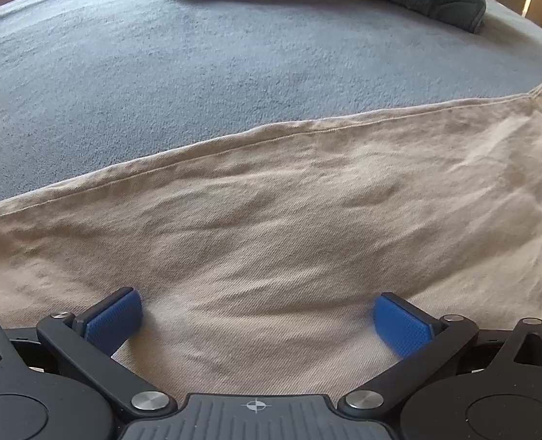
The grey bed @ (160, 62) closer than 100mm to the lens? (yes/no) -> No.
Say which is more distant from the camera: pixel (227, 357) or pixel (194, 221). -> Pixel (194, 221).
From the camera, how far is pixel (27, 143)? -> 207mm.
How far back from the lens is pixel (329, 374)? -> 123mm.
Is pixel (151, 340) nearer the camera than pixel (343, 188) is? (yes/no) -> Yes.
